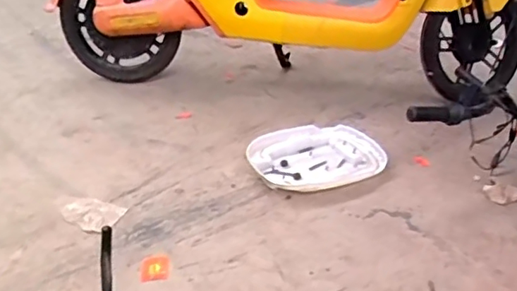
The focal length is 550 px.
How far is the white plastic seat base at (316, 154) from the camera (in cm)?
146.5
